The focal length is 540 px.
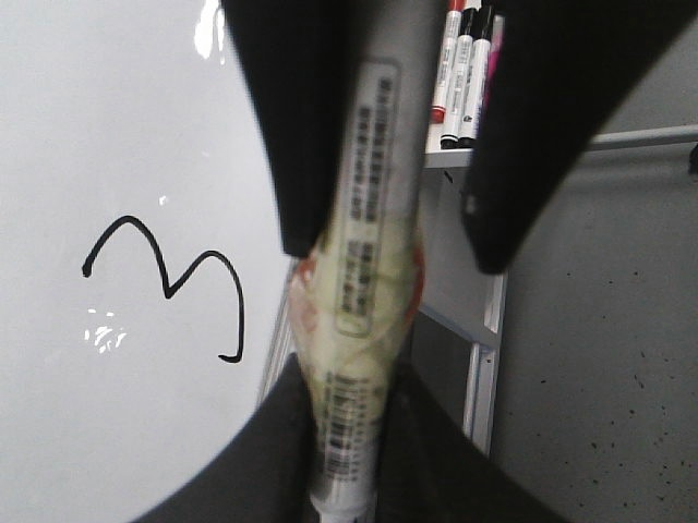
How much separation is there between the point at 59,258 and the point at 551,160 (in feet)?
0.771

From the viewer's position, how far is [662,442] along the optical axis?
0.871 meters

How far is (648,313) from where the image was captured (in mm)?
958

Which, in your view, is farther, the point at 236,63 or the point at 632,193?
the point at 632,193

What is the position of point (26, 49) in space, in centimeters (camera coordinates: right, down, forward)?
(-15.2, -8.9, 25.5)

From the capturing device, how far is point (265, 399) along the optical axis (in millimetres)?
91

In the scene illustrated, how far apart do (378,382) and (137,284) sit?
19.7cm

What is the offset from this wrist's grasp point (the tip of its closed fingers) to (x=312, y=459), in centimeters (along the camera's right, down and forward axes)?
(-0.6, 0.5, -2.4)

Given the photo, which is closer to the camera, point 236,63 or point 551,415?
point 236,63

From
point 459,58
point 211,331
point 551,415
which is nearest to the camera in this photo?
point 211,331

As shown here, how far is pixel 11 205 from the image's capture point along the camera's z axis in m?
0.241

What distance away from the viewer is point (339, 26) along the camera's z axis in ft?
0.226

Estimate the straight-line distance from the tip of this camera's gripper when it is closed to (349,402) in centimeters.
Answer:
2.6

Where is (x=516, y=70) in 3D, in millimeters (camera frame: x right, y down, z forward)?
(20, -20, 65)

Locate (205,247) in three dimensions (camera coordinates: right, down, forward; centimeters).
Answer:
(-7.3, 0.4, 27.4)

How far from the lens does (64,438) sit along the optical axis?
233 millimetres

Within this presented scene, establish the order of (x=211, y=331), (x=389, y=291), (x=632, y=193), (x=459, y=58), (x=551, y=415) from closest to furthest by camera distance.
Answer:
(x=389, y=291) < (x=211, y=331) < (x=459, y=58) < (x=551, y=415) < (x=632, y=193)

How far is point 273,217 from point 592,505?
867 mm

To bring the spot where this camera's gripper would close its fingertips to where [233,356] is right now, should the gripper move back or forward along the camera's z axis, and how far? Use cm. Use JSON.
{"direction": "forward", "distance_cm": 15.3}

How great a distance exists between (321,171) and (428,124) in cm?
1.6

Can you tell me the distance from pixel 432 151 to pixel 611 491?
74.2 centimetres

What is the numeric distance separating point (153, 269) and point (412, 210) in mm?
210

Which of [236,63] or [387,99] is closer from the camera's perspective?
[387,99]

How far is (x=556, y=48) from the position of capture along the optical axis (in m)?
0.062

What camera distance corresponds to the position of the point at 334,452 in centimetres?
9.5

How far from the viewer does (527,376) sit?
1.019 m

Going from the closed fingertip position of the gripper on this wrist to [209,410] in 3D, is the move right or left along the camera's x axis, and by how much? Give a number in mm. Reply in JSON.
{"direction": "left", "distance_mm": 67}
